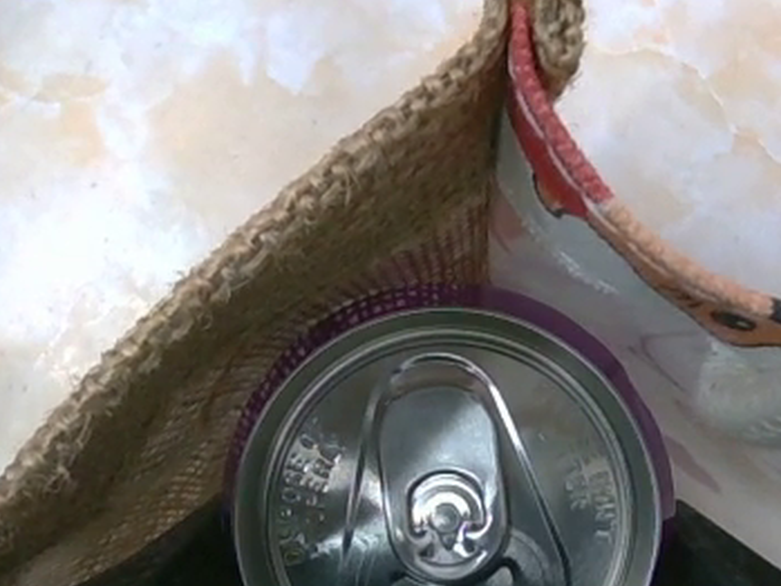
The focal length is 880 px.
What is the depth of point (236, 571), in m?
0.121
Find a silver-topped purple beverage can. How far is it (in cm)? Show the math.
Location: (453, 499)
Endpoints: (231, 509), (672, 509)
Size in the image = 672 − 231 = 441 px
Actual size ≈ 5.9 cm
Distance = focal length × actual size / size in the image = 880 × 5.9 / 441 = 11.8 cm
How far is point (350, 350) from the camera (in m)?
0.118
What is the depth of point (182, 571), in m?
0.107
